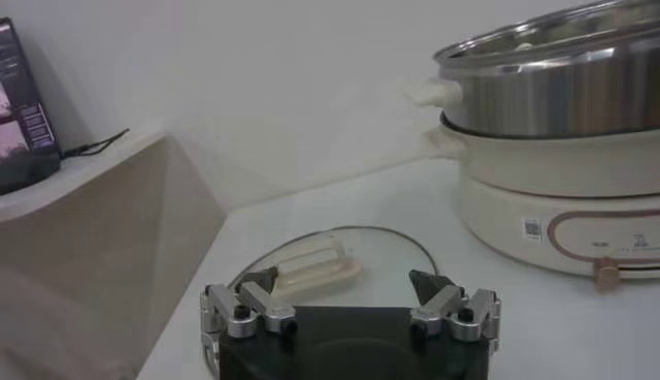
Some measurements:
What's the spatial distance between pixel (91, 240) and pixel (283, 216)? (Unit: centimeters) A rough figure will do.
49 cm.
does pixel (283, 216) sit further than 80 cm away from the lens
Nope.
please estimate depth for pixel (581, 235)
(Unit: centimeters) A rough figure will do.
29 cm.
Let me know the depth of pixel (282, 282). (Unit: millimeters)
382 mm.
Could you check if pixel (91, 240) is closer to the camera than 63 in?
Yep.
